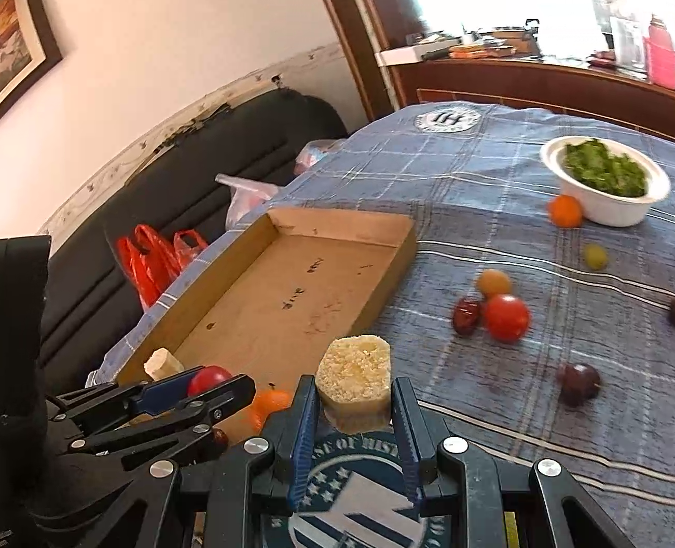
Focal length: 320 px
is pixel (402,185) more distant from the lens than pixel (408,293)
Yes.

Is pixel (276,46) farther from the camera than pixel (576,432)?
Yes.

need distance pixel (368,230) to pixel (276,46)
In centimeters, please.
About 143.4 centimetres.

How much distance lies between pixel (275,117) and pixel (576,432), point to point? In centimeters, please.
My estimate is 132.2 centimetres.

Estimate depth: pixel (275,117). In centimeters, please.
I'd estimate 116.6 centimetres.

